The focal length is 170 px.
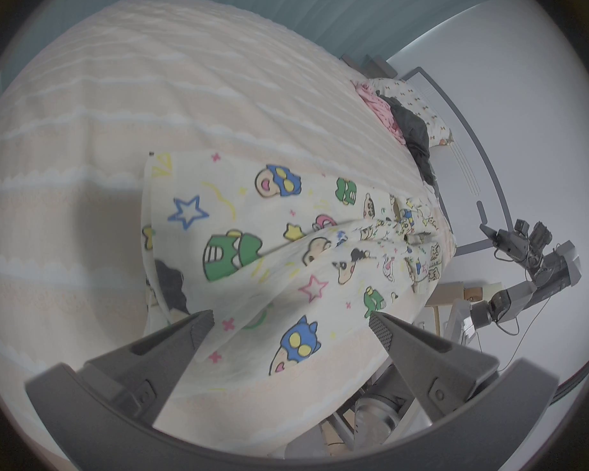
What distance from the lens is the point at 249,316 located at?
0.105 metres

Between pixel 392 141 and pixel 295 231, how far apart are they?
0.725m

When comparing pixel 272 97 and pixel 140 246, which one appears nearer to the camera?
pixel 140 246

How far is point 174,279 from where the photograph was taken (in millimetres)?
91

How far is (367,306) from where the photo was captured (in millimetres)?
180

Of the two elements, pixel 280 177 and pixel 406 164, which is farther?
pixel 406 164

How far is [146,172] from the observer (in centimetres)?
9.5

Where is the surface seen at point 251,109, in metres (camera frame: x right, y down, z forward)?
(-0.057, -0.170, 0.186)

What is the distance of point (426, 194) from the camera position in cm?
68.6

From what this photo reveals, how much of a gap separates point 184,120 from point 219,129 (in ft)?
0.128

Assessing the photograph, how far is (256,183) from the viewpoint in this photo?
0.134 m

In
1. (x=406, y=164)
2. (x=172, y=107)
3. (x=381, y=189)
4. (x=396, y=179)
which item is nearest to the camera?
(x=172, y=107)

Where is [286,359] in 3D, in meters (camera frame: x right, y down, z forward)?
(-0.006, 0.095, 0.109)

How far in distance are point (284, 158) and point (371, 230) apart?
0.151m

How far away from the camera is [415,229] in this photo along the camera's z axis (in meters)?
0.318

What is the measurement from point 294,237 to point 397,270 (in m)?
0.220

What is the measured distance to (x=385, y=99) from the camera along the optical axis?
2.262ft

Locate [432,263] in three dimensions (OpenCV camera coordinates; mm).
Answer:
(341, 71, 338)

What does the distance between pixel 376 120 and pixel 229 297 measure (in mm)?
773

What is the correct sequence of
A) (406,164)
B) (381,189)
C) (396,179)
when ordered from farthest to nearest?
(406,164), (396,179), (381,189)

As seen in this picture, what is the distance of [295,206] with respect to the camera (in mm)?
162

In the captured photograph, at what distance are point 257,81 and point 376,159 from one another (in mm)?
327

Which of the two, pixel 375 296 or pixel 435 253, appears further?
pixel 435 253
